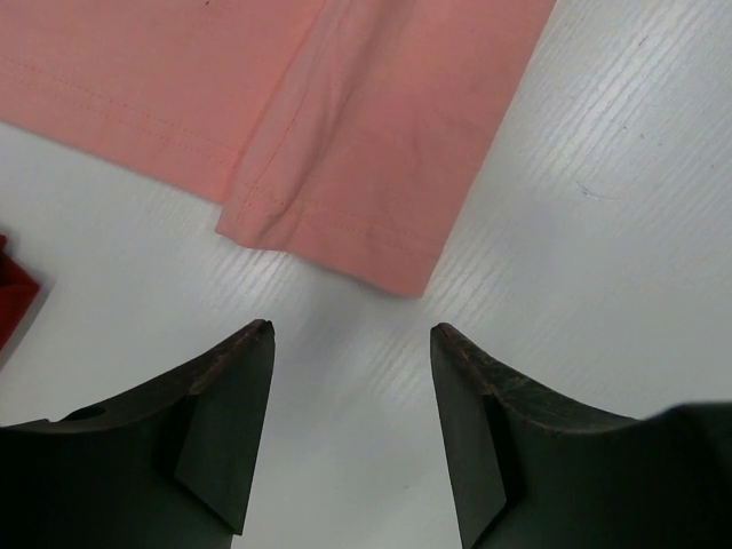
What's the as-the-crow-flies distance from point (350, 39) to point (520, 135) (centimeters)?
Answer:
8.1
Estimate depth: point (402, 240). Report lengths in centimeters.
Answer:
19.1
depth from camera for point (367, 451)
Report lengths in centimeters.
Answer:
22.4
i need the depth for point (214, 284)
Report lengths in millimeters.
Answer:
204
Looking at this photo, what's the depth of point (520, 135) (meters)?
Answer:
0.189
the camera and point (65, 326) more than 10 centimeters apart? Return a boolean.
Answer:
True
